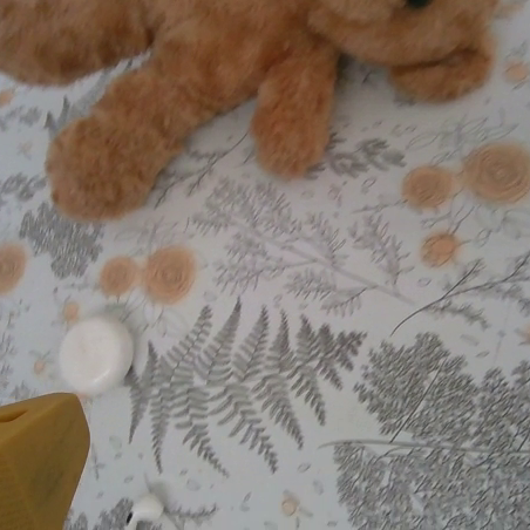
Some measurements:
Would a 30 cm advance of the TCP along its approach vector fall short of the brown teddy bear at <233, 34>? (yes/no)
No.
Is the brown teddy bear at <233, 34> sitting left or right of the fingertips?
left
